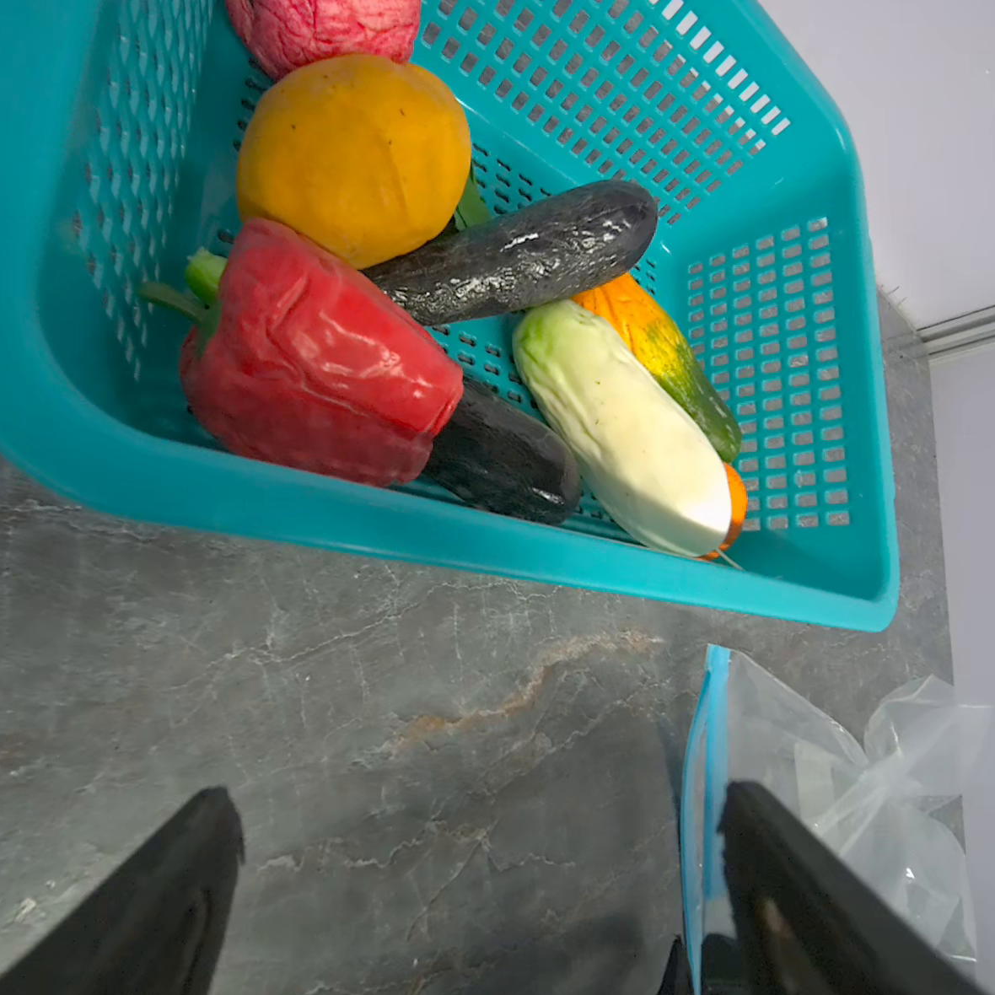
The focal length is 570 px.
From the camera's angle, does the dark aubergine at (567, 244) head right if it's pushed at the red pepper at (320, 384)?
no

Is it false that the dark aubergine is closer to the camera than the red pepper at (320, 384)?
yes

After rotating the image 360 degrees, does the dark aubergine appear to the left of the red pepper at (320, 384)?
no

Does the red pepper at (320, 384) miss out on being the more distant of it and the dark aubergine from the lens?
yes

